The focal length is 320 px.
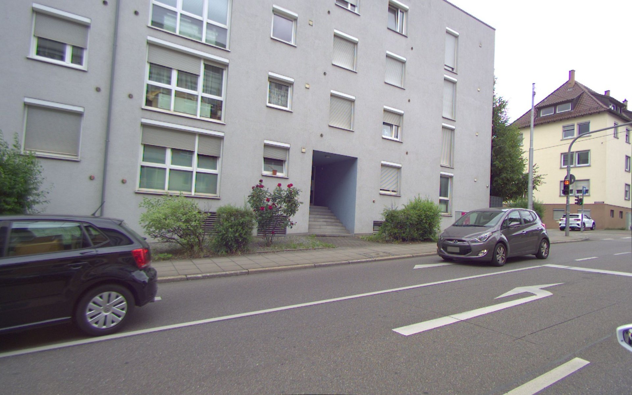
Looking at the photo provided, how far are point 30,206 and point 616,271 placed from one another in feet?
51.1

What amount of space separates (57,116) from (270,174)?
7051mm

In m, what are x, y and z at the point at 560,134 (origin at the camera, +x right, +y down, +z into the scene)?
(26.26, -6.85, 35.10)

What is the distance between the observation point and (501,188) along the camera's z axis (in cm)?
2236

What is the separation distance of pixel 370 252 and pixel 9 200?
9.37 metres

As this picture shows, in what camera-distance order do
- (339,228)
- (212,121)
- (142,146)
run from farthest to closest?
(339,228), (212,121), (142,146)

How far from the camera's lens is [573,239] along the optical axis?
51.4 feet

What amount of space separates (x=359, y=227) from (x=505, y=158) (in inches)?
492

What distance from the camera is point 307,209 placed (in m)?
14.2

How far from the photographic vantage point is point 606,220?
32235 millimetres

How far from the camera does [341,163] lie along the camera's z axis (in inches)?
653

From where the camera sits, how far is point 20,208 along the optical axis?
7655mm

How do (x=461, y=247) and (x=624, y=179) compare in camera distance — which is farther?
(x=624, y=179)

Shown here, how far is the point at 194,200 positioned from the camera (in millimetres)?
11764

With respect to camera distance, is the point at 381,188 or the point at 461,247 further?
the point at 381,188

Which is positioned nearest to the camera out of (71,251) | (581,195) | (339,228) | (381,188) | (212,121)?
(71,251)

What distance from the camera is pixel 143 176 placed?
11.2 meters

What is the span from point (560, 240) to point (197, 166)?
55.0 ft

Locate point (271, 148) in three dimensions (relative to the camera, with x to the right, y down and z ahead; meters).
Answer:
(-1.97, -2.07, 13.48)

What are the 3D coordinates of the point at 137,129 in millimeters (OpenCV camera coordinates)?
(-6110, -2274, 10922)

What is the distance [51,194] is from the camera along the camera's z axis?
9724 millimetres

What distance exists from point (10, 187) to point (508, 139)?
24987mm

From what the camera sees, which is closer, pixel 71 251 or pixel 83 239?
pixel 71 251
